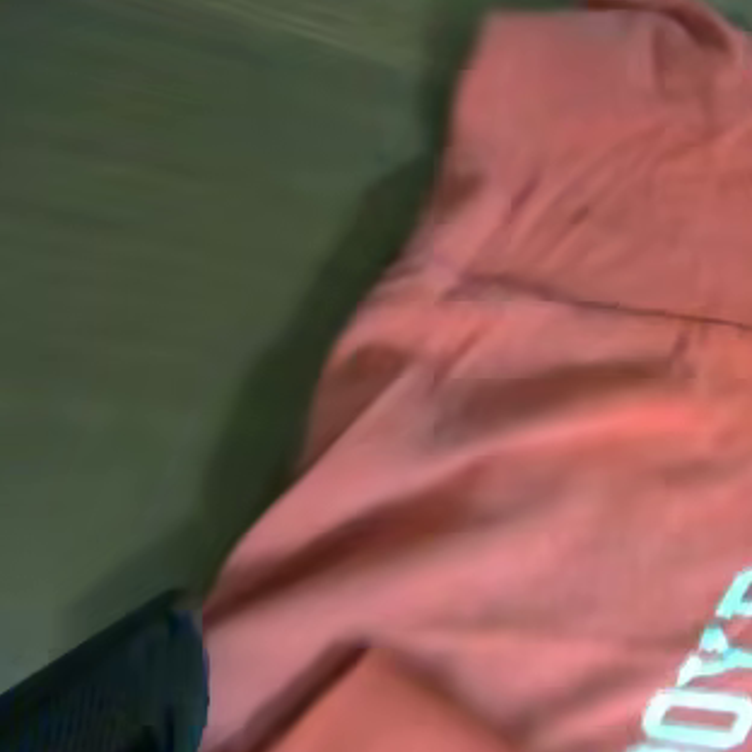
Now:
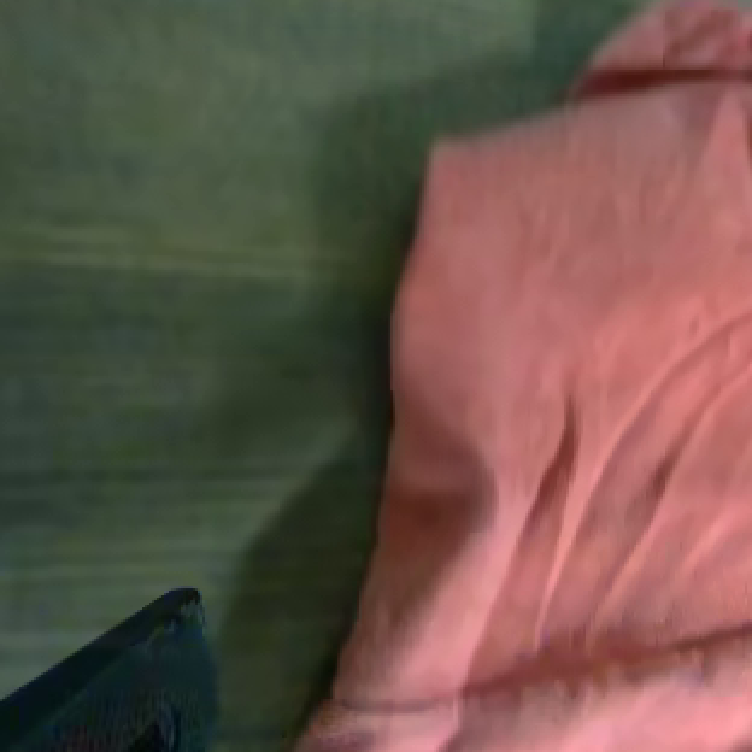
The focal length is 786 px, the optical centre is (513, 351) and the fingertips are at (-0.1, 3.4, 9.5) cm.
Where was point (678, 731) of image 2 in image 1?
[568, 343]
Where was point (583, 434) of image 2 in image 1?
[542, 179]
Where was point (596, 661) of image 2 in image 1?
[528, 289]
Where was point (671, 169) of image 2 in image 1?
[608, 49]
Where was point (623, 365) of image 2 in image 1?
[570, 146]
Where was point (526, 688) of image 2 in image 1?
[491, 284]
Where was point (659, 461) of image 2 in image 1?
[580, 207]
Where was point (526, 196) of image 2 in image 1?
[531, 49]
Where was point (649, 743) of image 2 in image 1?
[552, 344]
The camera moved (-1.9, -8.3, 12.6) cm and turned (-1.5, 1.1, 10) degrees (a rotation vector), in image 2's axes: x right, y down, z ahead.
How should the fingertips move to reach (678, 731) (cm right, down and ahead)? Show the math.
Same point in image 1: (568, 343)
Lens distortion: small
Without the rotation = (568, 343) rotated by (1.5, -1.1, -10) degrees = (549, 314)
Shift in y = 314 - 731 = -417 px
Pixels from centre = 314 - 351 = -37 px
Depth = (focal length × move down - pixels from centre × move ahead) / shift = (786 × (-8.3) - (-37) × 12.6) / (-417) = (-6523.8 - (-466.2)) / (-417) = -6057.6 / (-417) = 14.5 cm
Right of the camera = (x - centre x) × depth / focal length = (678 - 513) × 14.5 / 786 = 3.0 cm
Down from the camera = (y - centre y) × depth / focal length = (731 - 351) × 14.5 / 786 = 7.0 cm
Offset = (right, down, depth) - fingertips = (3.0, 7.0, 14.5) - (-0.1, 3.4, 9.5) = (3.1, 3.6, 5.0) cm
If I closed now, would that point be between the fingertips? no
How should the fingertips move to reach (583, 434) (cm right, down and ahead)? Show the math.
Same point in image 1: (542, 179)
Lens distortion: small
Without the rotation = (542, 179) rotated by (1.5, -1.1, -10) degrees = (495, 156)
Shift in y = 156 - 434 = -278 px
Pixels from centre = 156 - 351 = -195 px
Depth = (focal length × move down - pixels from centre × move ahead) / shift = (786 × (-8.3) - (-195) × 12.6) / (-278) = (-6523.8 - (-2457)) / (-278) = -4066.8 / (-278) = 14.6 cm
Right of the camera = (x - centre x) × depth / focal length = (583 - 513) × 14.6 / 786 = 1.3 cm
Down from the camera = (y - centre y) × depth / focal length = (434 - 351) × 14.6 / 786 = 1.5 cm
Offset = (right, down, depth) - fingertips = (1.3, 1.5, 14.6) - (-0.1, 3.4, 9.5) = (1.4, -1.9, 5.1) cm
If I closed now, would that point be between the fingertips? no
